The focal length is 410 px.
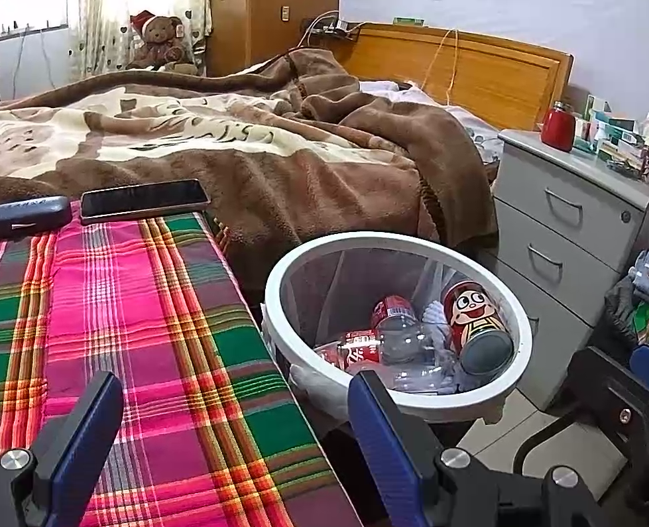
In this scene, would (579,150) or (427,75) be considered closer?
(579,150)

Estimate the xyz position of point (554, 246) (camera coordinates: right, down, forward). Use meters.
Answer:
(0.511, -0.038, 0.799)

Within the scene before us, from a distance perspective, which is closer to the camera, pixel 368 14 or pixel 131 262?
pixel 131 262

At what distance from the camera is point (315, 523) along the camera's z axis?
0.176m

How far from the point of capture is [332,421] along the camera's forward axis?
0.262 metres

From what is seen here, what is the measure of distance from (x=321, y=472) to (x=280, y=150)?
2.268 ft

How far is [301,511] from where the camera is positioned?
181 millimetres

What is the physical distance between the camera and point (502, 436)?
0.807 metres

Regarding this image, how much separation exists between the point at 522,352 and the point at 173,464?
0.863ft

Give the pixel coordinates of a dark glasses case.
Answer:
[14,219]

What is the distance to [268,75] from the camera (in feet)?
5.094

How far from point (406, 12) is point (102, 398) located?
188.9cm

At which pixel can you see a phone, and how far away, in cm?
(143, 200), 44.9 cm

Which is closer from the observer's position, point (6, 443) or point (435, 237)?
point (6, 443)

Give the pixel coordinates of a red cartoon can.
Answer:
(474,325)

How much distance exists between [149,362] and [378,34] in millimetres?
1796

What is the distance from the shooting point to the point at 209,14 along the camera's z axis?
216.4 cm

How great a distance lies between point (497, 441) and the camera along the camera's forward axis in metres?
0.796

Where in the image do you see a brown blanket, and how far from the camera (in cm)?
(243,144), 80.4 cm

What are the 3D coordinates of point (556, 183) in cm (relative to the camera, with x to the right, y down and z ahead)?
(50.4, -16.7, 76.4)

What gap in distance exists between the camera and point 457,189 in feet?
2.776

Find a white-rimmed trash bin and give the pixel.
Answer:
[402,404]
